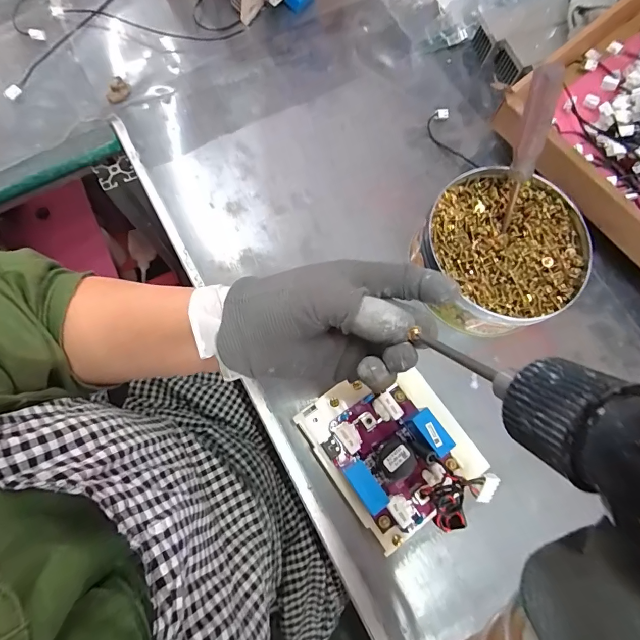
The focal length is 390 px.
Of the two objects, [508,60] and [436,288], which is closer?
[436,288]

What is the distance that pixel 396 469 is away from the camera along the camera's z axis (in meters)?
0.286

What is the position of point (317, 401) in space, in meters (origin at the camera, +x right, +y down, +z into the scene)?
(-0.001, 0.069, 0.330)

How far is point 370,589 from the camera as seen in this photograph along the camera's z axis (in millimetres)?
323

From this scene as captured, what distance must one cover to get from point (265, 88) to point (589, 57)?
0.344m

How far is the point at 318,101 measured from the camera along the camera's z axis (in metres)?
0.442

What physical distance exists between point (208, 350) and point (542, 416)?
19.5cm

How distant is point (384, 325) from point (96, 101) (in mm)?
420

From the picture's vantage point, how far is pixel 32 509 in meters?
0.188

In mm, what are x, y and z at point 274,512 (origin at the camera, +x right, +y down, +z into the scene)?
(-52, 223, 451)

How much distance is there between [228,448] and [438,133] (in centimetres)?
43.1

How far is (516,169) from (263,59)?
313 mm

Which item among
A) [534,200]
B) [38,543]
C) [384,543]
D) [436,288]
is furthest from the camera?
[534,200]

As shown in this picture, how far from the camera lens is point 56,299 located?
297mm

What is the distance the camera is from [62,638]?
0.573 feet

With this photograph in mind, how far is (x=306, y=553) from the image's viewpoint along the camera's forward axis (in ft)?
1.483

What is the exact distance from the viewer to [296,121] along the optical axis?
434 mm

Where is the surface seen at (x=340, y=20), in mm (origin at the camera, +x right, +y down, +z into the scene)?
(26, -368, 477)

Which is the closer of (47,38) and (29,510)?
(29,510)

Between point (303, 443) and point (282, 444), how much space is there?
0.019 m

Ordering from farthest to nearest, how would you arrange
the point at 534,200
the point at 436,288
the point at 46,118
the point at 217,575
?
1. the point at 46,118
2. the point at 534,200
3. the point at 217,575
4. the point at 436,288

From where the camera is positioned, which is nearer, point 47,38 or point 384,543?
point 384,543

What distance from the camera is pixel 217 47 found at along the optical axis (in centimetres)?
44.7
